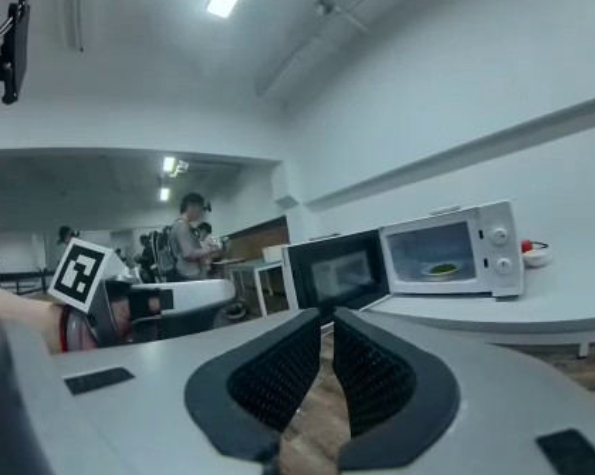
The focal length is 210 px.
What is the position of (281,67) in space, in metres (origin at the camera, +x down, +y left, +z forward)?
(-2.083, 0.253, 2.179)

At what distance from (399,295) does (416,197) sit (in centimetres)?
135.7

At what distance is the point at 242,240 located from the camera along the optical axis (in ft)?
14.880

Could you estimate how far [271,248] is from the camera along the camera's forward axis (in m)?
3.187

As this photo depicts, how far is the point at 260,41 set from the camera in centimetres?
187.2

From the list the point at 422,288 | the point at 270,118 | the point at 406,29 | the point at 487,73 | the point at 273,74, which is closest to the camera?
the point at 422,288

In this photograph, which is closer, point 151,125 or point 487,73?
point 487,73

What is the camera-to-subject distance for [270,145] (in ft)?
8.906

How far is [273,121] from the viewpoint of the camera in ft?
9.057

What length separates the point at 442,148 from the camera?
4.453 feet

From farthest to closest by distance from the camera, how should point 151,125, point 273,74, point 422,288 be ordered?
point 273,74
point 151,125
point 422,288

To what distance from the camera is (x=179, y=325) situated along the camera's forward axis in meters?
0.206

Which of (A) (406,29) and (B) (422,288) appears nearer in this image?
(B) (422,288)

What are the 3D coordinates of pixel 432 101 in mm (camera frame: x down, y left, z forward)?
(-1083, -1074, 1308)

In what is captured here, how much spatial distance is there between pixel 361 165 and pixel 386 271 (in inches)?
63.19

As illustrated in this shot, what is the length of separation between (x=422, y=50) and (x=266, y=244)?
3.488 meters

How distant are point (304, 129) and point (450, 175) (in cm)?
190.4

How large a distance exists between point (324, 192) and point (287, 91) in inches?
63.44

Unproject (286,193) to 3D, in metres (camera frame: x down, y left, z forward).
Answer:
(-0.584, 0.159, 2.846)

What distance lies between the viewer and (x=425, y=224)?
0.580 metres

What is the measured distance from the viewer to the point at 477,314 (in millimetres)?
408

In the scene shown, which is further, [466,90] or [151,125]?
[151,125]

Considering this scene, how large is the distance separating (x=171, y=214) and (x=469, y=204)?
5237 mm
